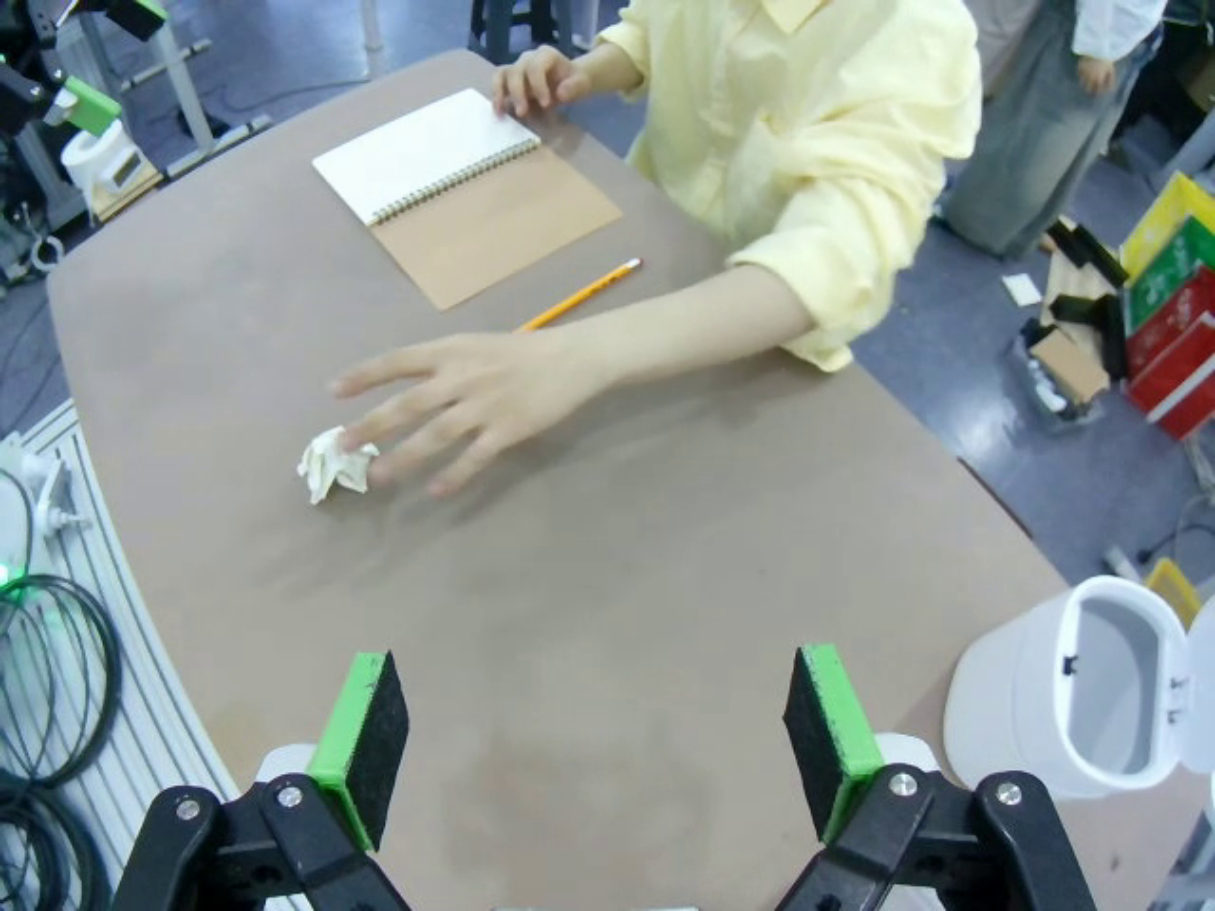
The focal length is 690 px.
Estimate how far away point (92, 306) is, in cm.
55.5
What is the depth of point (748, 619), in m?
0.47
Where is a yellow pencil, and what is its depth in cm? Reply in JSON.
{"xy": [631, 266], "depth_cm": 59.6}
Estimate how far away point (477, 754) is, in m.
0.41
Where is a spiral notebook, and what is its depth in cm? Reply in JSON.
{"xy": [452, 185], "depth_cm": 63.8}
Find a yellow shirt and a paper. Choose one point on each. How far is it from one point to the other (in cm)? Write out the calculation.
Yellow shirt: at (807, 122), depth: about 52.2 cm
Paper: at (323, 465), depth: about 47.5 cm
Difference across the image: about 48.0 cm
Depth difference = 52.2 - 47.5 = 4.7 cm
Straight-line distance = sqrt(difference across the image^2 + depth difference^2) = sqrt(48.0^2 + 4.7^2) = 48.2 cm
